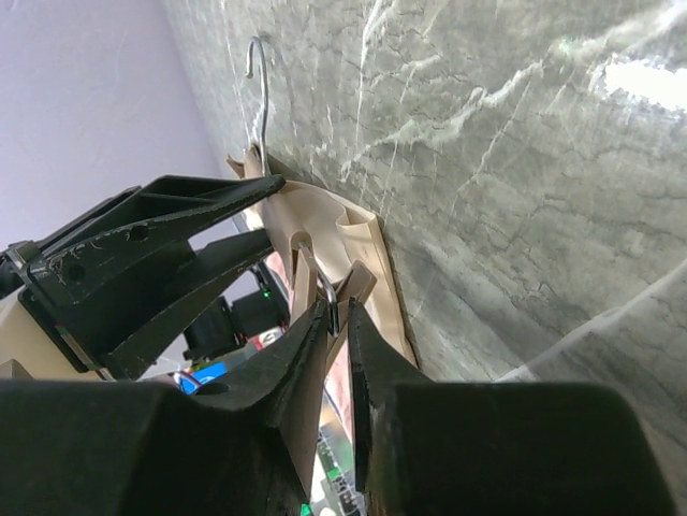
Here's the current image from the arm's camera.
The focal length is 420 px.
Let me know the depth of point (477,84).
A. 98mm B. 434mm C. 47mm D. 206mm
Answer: A
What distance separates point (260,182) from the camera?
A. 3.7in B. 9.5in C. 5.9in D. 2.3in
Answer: B
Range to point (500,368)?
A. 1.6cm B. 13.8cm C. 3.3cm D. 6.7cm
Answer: B
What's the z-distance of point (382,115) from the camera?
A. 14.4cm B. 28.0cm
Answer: A
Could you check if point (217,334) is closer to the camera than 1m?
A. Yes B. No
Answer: A
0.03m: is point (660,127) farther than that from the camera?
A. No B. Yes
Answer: B
